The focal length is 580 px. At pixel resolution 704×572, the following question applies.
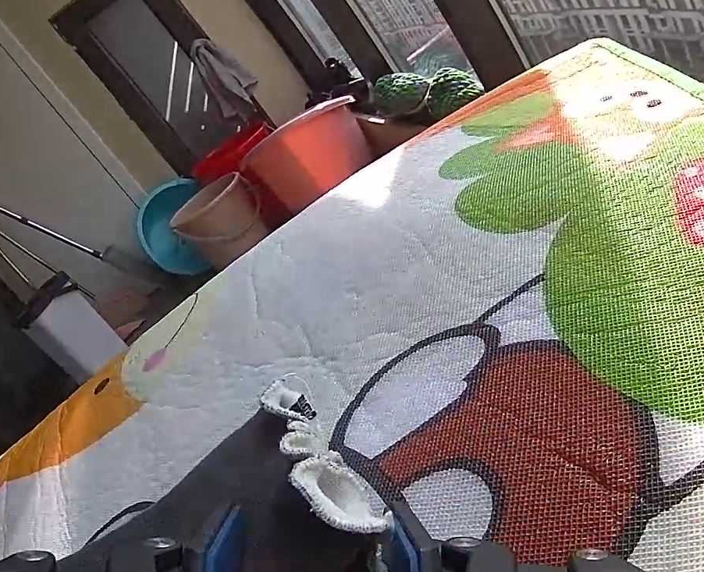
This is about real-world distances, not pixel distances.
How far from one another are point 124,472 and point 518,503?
0.202 metres

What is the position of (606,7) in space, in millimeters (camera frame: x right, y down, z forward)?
(388, -439, 760)

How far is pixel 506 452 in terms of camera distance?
159 millimetres

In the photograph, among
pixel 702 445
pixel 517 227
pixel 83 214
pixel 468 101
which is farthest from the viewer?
pixel 83 214

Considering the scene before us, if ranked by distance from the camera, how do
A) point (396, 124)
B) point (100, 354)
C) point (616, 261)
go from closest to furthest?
point (616, 261)
point (396, 124)
point (100, 354)

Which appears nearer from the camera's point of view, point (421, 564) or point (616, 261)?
point (421, 564)

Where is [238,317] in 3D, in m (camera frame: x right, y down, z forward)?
(-0.062, 0.016, 0.314)

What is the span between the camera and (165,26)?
202.3cm

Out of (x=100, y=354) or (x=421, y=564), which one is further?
(x=100, y=354)

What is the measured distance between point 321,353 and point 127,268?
2.105 m

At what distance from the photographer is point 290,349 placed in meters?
0.263

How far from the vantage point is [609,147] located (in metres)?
0.249

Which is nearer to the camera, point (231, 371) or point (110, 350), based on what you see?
point (231, 371)

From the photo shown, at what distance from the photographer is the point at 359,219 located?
0.322m

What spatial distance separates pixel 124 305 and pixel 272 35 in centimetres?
121.0

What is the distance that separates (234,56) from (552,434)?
2.239m

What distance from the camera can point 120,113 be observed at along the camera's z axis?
6.823 feet

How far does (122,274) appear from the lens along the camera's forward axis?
7.101 feet

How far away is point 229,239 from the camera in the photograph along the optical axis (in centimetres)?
181.8

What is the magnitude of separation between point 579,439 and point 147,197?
6.888 ft

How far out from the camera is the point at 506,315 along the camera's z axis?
204 millimetres

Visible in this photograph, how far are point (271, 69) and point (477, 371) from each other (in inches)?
87.15

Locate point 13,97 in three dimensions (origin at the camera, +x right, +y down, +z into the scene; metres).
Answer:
(-1.255, -0.776, 1.878)
